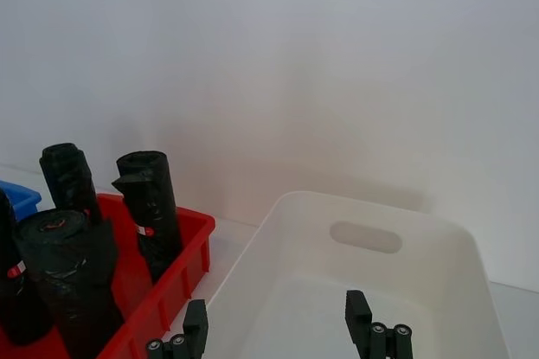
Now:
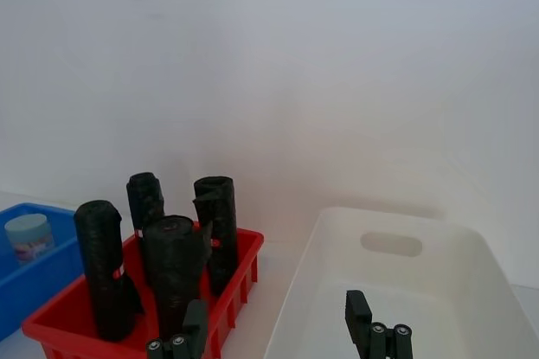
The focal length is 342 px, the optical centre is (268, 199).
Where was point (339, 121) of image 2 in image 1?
[312, 83]
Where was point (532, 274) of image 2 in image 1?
[533, 276]
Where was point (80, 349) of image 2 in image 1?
out of view
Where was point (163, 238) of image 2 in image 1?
[39, 241]
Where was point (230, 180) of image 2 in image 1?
[164, 156]
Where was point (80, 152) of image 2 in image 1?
[22, 111]
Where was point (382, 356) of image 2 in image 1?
on the gripper
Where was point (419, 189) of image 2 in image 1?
[406, 171]
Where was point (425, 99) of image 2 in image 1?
[420, 57]
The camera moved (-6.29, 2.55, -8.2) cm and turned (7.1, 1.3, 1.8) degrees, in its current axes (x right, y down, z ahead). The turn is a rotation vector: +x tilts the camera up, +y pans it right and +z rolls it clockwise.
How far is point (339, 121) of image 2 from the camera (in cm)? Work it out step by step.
In image 1: (312, 83)
Lens distortion: small
Without the rotation = (312, 83) rotated by (-7.1, -1.3, -1.8) degrees = (300, 128)
Disparity in x = 300 − 339 = -39 px
Pixels from centre = 300 − 268 = 32 px
Depth = (focal length × move right − pixels from centre × move ahead) / disparity = (342 × (-6.29) − 32 × (-8.2)) / (-39) = (-2151.18 − (-262.4)) / (-39) = -1888.78 / (-39) = 48.4 cm
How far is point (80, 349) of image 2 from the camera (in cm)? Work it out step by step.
In image 1: out of view, so can't triangulate
Estimated depth ≈ 29.7 cm
